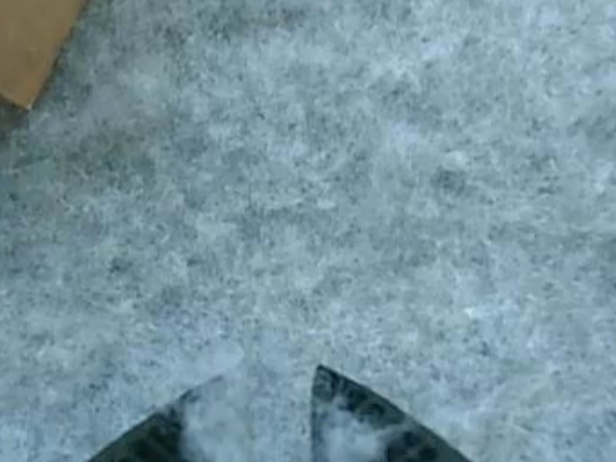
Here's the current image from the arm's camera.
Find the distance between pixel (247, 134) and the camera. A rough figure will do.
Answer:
About 140 mm.
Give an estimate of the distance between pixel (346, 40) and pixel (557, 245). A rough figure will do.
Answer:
About 48 mm.
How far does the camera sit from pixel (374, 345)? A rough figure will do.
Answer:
About 134 mm.
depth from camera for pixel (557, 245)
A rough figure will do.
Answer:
About 133 mm.
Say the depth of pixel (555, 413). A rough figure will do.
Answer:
About 130 mm.
